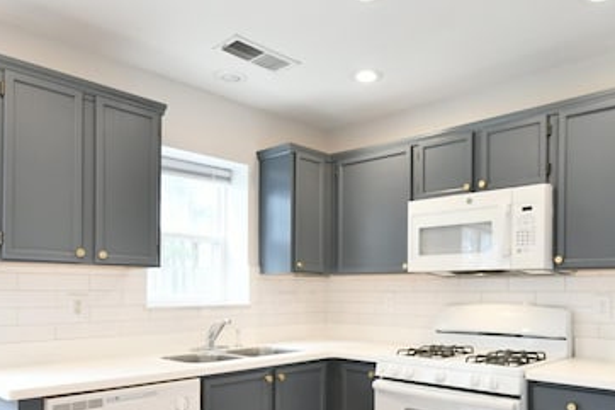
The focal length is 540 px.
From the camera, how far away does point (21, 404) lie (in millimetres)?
1882

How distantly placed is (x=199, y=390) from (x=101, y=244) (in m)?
0.83

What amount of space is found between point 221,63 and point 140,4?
0.67 m

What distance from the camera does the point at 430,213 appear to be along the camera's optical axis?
10.4 ft

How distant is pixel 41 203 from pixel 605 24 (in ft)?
8.85

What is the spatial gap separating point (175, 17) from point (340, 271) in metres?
1.92

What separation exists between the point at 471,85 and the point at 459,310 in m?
1.37

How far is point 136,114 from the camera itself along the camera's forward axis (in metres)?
2.76

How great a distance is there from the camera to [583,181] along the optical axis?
2.67 m

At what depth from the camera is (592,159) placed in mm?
2656

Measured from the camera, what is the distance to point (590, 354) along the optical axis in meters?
2.78

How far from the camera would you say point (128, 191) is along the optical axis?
2.68m

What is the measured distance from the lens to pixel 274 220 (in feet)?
12.0

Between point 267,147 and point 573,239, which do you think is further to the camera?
point 267,147

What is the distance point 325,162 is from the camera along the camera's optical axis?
12.5 ft

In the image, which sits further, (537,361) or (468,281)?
(468,281)

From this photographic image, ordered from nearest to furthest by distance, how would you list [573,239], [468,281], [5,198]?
[5,198] → [573,239] → [468,281]

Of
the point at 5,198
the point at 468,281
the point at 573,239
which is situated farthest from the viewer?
the point at 468,281

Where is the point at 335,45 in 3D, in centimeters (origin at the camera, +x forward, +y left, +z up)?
(287, -14, 80)

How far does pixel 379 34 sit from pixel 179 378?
1.89 meters

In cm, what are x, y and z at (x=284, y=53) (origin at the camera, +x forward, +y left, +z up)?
(297, 12, 79)

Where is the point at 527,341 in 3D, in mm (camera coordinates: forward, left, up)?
(2952, -1229, -763)

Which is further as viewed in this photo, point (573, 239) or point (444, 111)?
point (444, 111)
